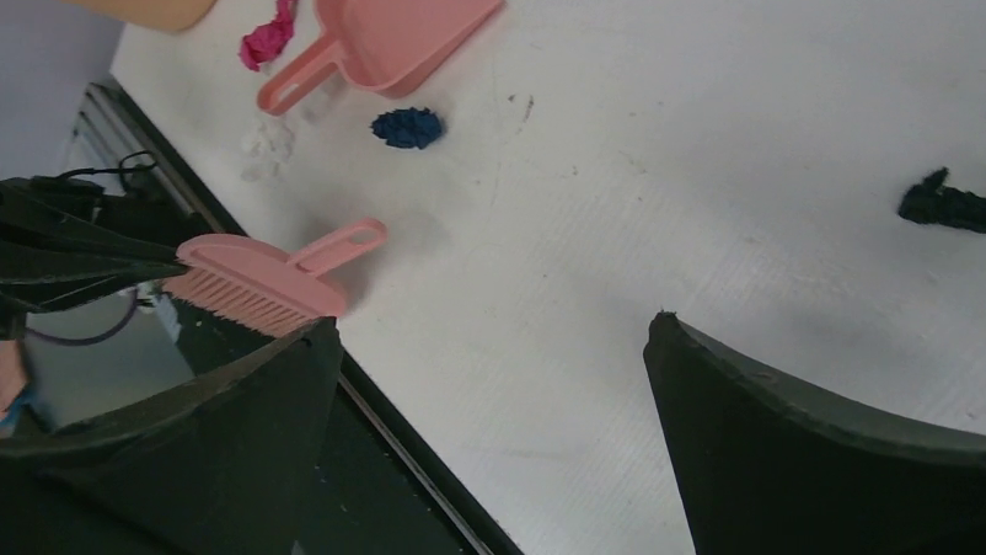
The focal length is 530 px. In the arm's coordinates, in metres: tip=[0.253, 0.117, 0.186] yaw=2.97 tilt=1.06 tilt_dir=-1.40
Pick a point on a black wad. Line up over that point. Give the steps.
Black wad: pixel (953, 203)
Spot straight below the gripper: (657, 318)
Offset right in the picture ≈ 0.129 m
Offset up in the picture ≈ 0.048 m
Picture right, in the arm's axes = (cos(yaw), sin(yaw)) = (cos(2.97), sin(2.97)) = (-0.985, 0.171)
Picture up, in the arm's axes = (-sin(yaw), cos(yaw)) = (-0.171, -0.985)
Move = offset right × picture right + offset up × picture up = 0.129 × (-0.985, 0.171) + 0.048 × (-0.171, -0.985) = (-0.135, -0.025) m
New position = tip + move = (0.253, 0.117) + (-0.135, -0.025) = (0.118, 0.092) m
Distance to move = √((-0.135)² + (-0.025)²) = 0.137 m
Lined up already (within 0.02 m)? 0.137 ≥ 0.02, so no
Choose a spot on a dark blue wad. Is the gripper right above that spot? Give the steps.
Dark blue wad: pixel (406, 127)
Spot straight below the gripper: (657, 318)
Offset right in the picture ≈ -0.172 m
Offset up in the picture ≈ 0.137 m
Picture right, in the arm's axes = (cos(yaw), sin(yaw)) = (cos(2.97), sin(2.97)) = (-0.985, 0.171)
Picture up, in the arm's axes = (-sin(yaw), cos(yaw)) = (-0.171, -0.985)
Move = offset right × picture right + offset up × picture up = -0.172 × (-0.985, 0.171) + 0.137 × (-0.171, -0.985) = (0.146, -0.164) m
New position = tip + move = (0.253, 0.117) + (0.146, -0.164) = (0.399, -0.047) m
Distance to move = √(0.146² + (-0.164)²) = 0.220 m
Lined up (within 0.02 m)? 0.220 ≥ 0.02, so no
